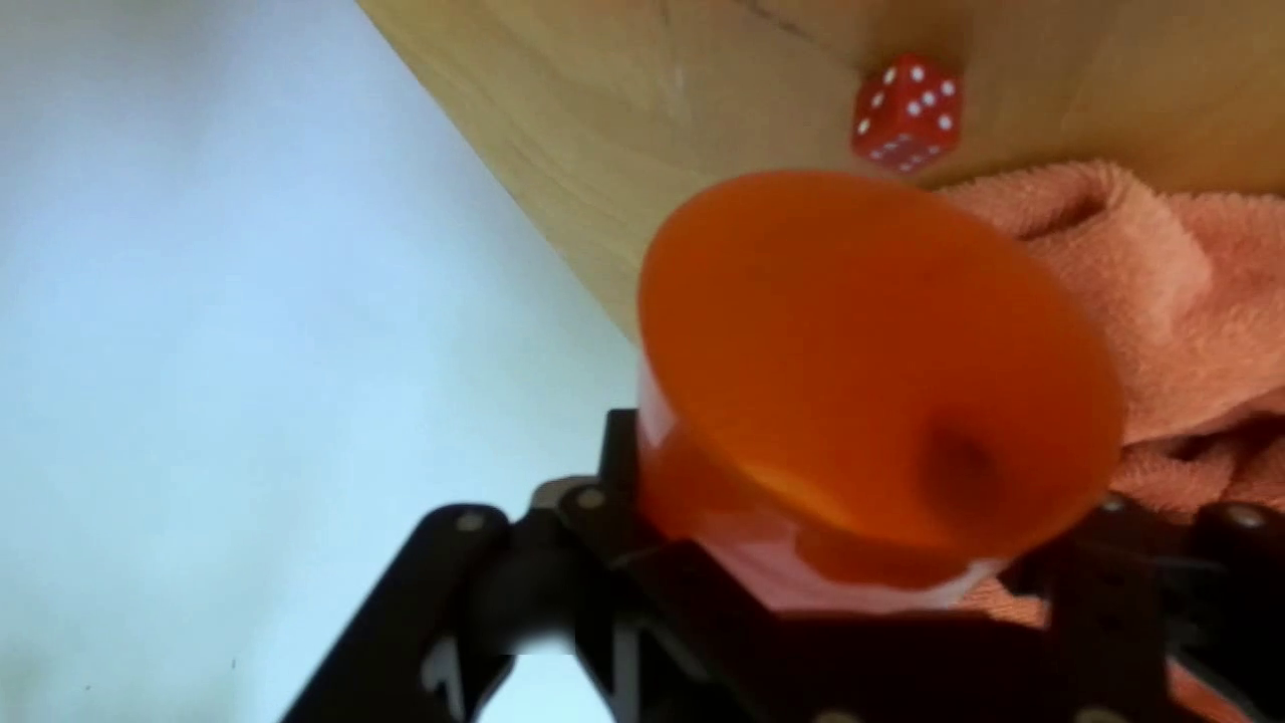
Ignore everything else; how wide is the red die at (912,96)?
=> Approximately 0.8 inches.
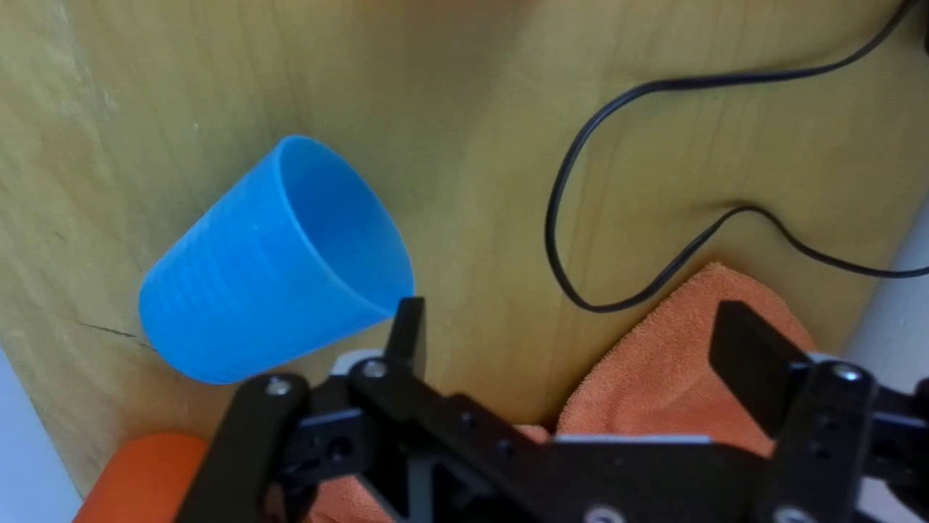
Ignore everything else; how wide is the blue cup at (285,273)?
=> Approximately 2.5 inches.
